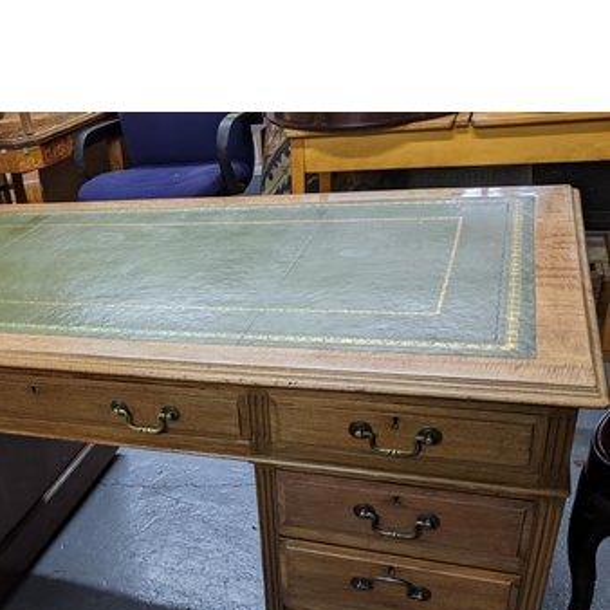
Is the chair backrest at (179, 138) farther from the camera than the drawer front panel at (60, 406), or is it the other way around? -> chair backrest
Figure out whether the green leather desk top at (210, 273) or the blue office chair at (172, 156) is nearer the camera. -> green leather desk top
